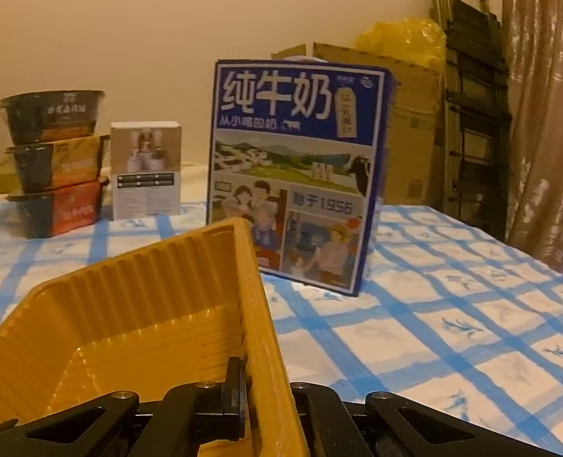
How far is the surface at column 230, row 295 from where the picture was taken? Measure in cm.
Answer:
29.6 cm
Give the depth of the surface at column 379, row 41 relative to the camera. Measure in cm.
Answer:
120.6 cm
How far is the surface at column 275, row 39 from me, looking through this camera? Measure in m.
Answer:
1.268 m
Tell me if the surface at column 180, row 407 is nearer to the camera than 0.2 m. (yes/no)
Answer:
yes
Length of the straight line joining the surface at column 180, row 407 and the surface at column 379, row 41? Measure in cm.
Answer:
138.5 cm
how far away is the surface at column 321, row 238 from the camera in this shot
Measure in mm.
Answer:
467 mm
